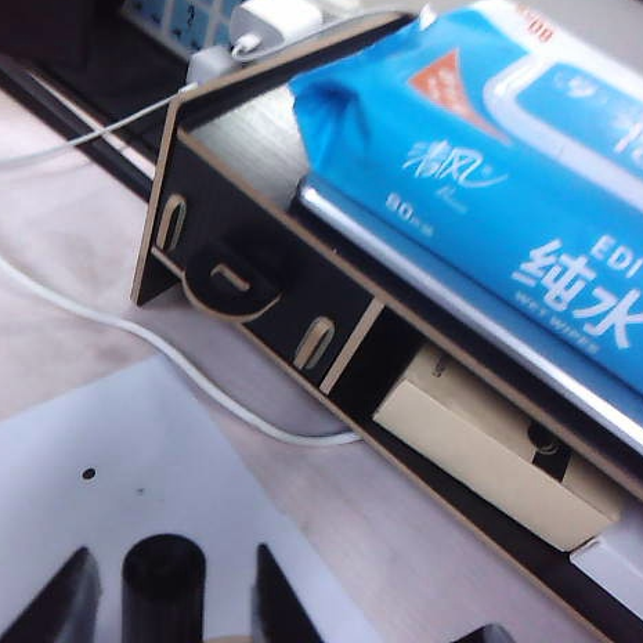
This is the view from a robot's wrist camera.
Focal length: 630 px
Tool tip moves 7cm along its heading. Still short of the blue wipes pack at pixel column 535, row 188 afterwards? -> Yes
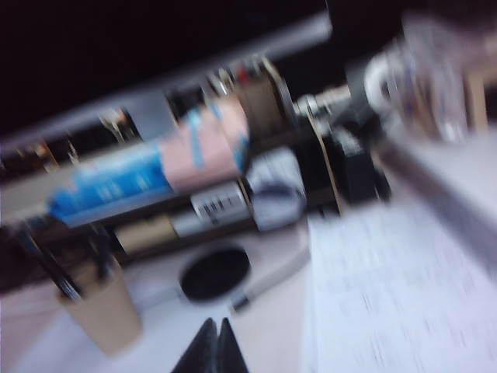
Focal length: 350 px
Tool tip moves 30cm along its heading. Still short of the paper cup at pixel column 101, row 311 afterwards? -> No
